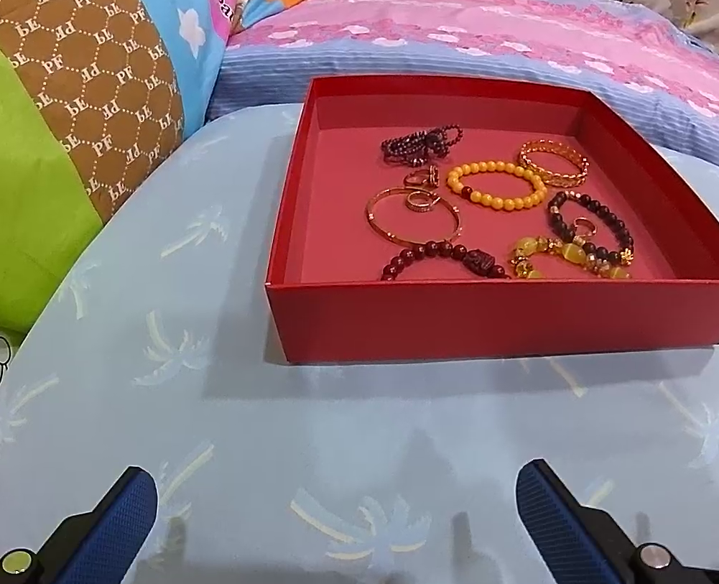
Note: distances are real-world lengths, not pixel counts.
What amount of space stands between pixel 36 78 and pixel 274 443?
283mm

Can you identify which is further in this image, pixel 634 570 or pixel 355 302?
pixel 355 302

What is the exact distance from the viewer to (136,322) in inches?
8.40

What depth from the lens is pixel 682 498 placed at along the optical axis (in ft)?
0.45

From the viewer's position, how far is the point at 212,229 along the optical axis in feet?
0.87

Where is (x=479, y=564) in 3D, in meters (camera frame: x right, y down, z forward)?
(0.044, 0.095, 0.131)

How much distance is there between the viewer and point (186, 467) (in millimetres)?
159

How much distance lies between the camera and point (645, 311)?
16.7 centimetres

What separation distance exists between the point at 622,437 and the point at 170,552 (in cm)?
19.2

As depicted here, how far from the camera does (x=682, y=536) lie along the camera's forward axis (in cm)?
12.6

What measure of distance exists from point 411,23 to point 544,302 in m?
0.50

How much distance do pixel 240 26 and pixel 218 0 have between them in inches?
2.73

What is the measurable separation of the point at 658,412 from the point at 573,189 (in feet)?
0.59

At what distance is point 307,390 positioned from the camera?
0.604ft

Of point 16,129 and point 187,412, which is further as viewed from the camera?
point 16,129

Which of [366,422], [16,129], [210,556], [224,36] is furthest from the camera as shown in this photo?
[224,36]

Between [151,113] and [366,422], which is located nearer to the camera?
[366,422]

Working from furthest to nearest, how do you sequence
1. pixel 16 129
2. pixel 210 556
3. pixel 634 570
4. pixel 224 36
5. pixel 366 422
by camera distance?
pixel 224 36 → pixel 16 129 → pixel 366 422 → pixel 210 556 → pixel 634 570

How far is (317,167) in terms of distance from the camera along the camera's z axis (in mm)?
309

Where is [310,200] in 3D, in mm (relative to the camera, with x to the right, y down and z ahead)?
(-31, -59, 279)

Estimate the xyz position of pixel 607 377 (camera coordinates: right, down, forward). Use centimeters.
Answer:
(11.7, 3.7, 18.2)

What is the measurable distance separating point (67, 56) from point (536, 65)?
0.44 meters

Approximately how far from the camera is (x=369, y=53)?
41.7 centimetres
